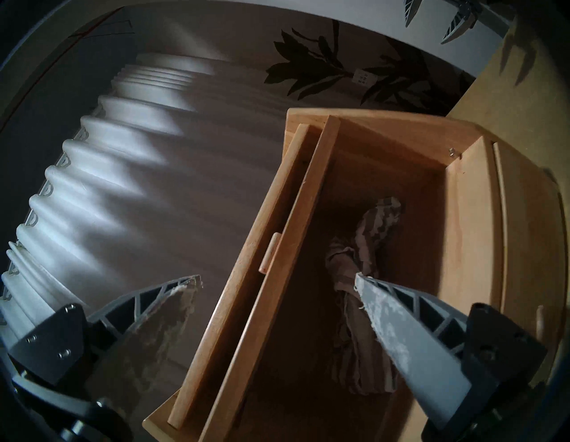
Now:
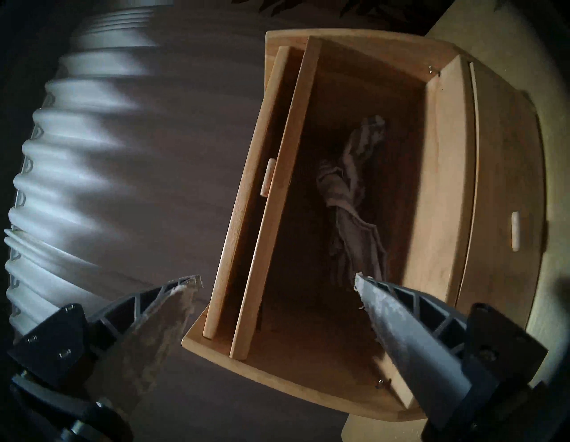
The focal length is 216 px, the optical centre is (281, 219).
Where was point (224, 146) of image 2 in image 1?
[239, 211]
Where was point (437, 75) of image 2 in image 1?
[458, 158]
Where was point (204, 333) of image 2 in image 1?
[170, 421]
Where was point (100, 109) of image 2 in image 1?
[128, 157]
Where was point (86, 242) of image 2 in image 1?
[84, 280]
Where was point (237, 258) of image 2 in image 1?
[221, 342]
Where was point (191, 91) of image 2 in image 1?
[217, 157]
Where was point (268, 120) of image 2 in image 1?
[279, 193]
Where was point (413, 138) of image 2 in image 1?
[431, 223]
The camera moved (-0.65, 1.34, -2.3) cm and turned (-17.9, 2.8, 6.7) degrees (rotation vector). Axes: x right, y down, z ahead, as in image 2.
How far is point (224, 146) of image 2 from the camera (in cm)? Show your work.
Same point in image 1: (239, 211)
Lens distortion: small
Corrected for the turn = (239, 211) rotated by (17.9, -2.8, -6.7) degrees = (220, 146)
Disparity in x = 220 - 224 = -4 px, too small to triangulate
Depth ~ 105.3 cm
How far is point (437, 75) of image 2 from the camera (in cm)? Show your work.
Same point in image 1: (458, 158)
Lens distortion: too large to triangulate
Depth ~ 23.0 cm
